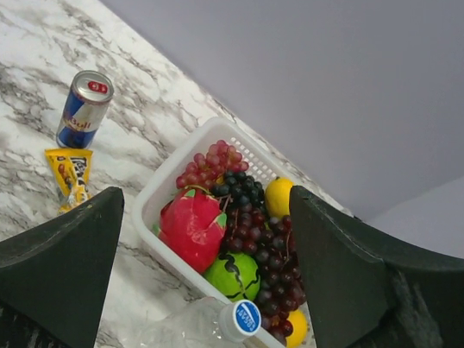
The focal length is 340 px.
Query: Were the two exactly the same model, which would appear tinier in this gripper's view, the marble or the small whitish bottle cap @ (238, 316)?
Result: the marble
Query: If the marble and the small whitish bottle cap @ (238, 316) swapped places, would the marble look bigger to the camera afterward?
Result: yes
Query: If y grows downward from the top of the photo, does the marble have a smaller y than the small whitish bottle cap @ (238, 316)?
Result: yes
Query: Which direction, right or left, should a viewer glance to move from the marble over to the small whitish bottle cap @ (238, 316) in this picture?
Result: right
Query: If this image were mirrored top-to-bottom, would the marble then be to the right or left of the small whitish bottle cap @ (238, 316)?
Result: left
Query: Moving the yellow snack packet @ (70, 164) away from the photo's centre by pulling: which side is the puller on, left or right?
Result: left
